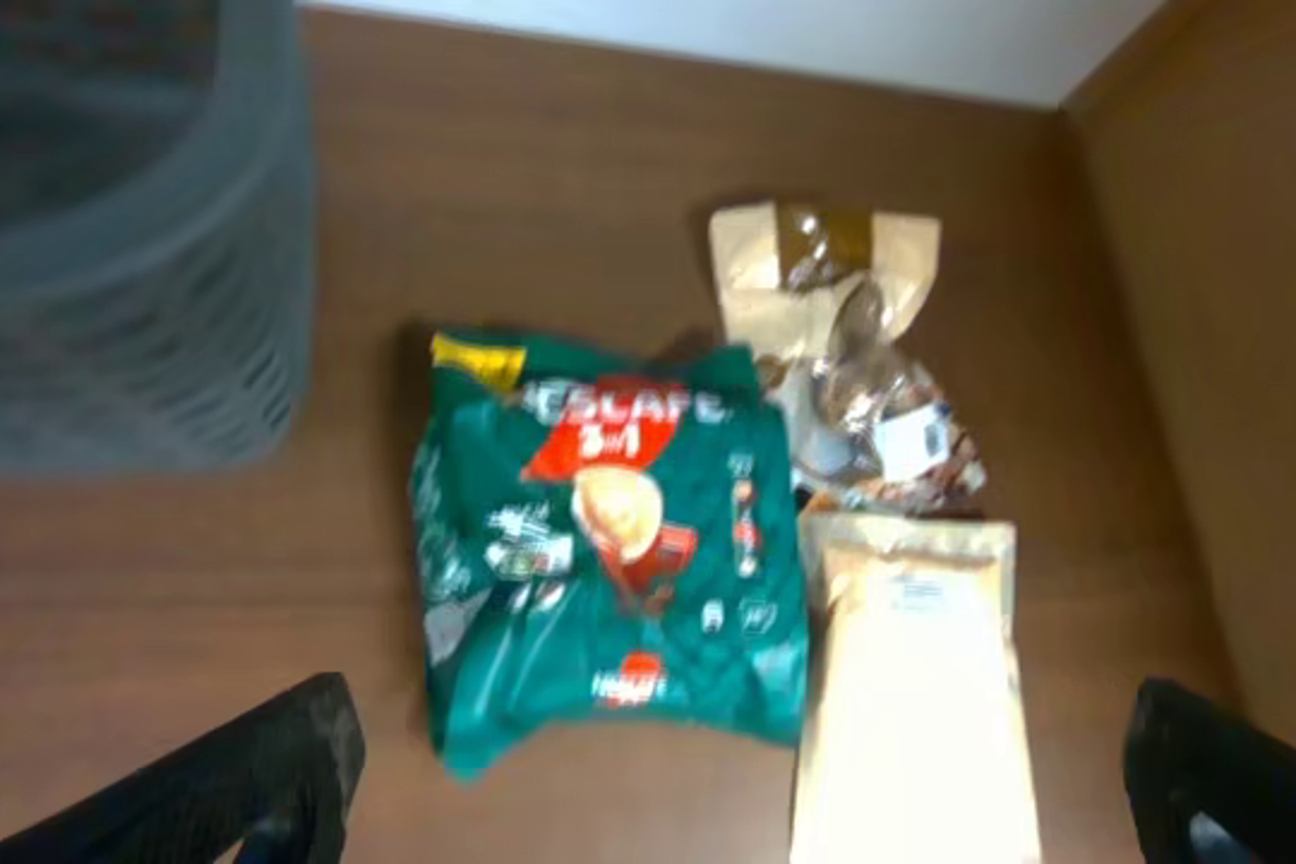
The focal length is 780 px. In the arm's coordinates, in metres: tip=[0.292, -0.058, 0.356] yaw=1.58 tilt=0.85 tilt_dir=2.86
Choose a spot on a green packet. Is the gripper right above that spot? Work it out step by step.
Green packet: at (603, 495)
Where the gripper would land: (539, 731)
Offset right in the image: about 0.019 m
Offset up in the image: about 0.116 m
Image right, in the arm's axes = (cos(yaw), sin(yaw)) = (cos(1.58), sin(1.58)) = (-0.009, 1.000)
Image up, in the arm's axes = (-sin(yaw), cos(yaw)) = (-1.000, -0.009)
Move = offset right * image right + offset up * image up = 0.019 * (-0.009, 1.000) + 0.116 * (-1.000, -0.009) = (-0.116, 0.018) m
Target = tip + move = (0.292, -0.058) + (-0.116, 0.018) = (0.176, -0.040) m
Length of the move = sqrt((-0.116)^2 + 0.018^2) = 0.117 m
Lined up (within 0.02 m)? 0.117 >= 0.02, so no
